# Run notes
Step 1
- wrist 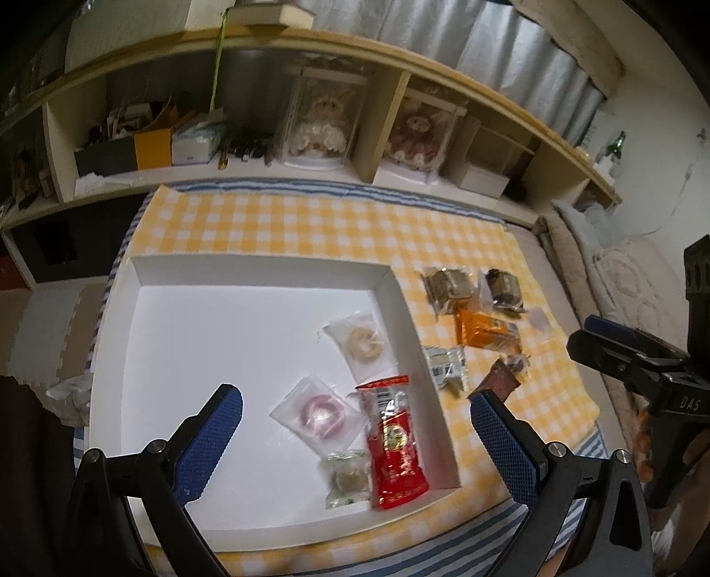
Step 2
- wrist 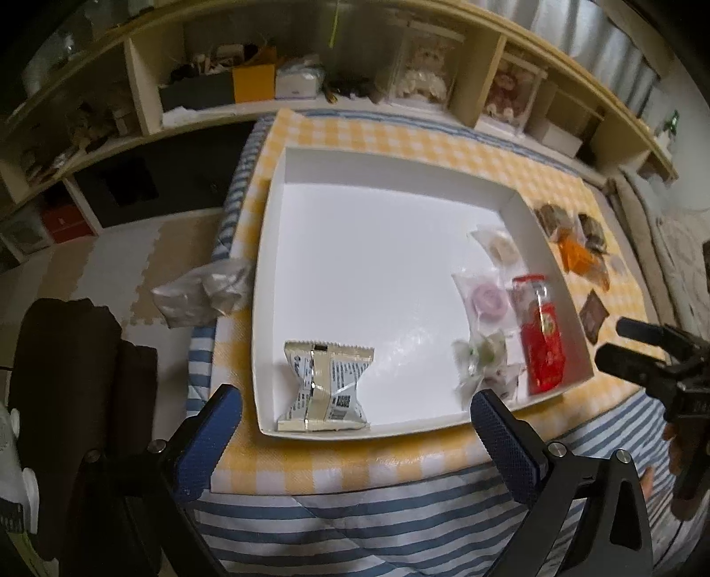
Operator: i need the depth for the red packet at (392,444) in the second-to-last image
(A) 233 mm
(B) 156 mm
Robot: (A)
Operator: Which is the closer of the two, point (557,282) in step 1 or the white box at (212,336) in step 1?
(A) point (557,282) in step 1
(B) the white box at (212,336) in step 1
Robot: (B)
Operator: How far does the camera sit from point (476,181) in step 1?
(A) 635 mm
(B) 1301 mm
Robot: (A)
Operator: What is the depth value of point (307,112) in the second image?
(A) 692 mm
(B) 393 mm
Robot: (B)
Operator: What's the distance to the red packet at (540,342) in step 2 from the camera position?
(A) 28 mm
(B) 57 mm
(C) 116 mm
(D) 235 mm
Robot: (D)
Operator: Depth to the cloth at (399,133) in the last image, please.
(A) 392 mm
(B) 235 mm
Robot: (A)
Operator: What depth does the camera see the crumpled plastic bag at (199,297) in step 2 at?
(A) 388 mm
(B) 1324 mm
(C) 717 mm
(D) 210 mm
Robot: (D)
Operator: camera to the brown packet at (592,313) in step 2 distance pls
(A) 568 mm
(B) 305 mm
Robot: (B)
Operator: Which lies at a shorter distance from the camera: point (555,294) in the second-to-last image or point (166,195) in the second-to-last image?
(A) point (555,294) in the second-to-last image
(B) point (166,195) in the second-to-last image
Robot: (B)
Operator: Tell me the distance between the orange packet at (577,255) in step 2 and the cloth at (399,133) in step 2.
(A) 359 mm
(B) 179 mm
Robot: (A)
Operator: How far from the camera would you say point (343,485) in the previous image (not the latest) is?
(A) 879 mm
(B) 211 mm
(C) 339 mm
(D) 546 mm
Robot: (B)
